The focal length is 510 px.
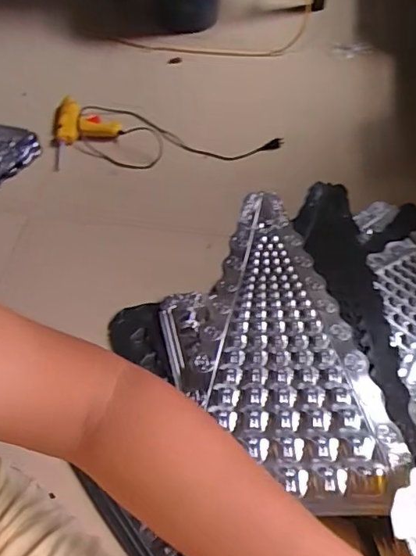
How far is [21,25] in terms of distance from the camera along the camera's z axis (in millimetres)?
1672

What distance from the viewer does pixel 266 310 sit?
3.145 ft

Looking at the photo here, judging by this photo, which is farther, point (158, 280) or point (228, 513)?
point (158, 280)

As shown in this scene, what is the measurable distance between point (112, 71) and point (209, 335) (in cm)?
94.6

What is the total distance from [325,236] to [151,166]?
17.95 inches

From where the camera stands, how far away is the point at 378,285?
100.5cm

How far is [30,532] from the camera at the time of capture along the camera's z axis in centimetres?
39.8

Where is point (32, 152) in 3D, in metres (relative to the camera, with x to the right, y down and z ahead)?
(-0.428, -0.305, 1.253)

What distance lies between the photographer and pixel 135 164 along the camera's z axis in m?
1.257

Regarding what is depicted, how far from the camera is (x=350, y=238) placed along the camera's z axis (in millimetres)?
1097

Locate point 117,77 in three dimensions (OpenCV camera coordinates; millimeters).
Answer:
(-261, -578, 1472)

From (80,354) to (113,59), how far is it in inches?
55.17

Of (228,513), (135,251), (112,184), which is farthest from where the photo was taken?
(112,184)

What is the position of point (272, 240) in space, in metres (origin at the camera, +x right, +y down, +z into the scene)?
(0.139, -0.081, 1.095)

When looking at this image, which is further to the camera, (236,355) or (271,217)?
(271,217)

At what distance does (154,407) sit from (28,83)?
141.6 cm

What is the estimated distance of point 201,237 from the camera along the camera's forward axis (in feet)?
3.597

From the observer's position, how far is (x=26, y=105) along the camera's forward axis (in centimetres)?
150.1

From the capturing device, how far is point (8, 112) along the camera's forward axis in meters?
1.509

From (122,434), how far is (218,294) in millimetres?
672

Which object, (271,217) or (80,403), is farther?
(271,217)

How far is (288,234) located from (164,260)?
27.6 cm

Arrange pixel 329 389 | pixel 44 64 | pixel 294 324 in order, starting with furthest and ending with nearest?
pixel 44 64, pixel 294 324, pixel 329 389
